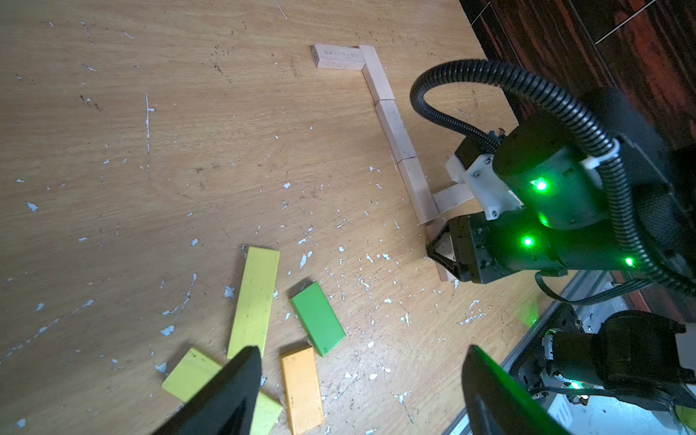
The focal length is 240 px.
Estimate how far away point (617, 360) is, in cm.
28.5
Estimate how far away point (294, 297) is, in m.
0.23
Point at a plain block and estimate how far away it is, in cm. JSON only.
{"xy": [388, 111], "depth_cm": 35.9}
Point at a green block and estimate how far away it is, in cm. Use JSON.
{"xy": [310, 304], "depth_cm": 23.8}
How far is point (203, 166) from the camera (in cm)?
24.2
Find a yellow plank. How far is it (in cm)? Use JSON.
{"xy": [250, 327], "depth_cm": 21.3}
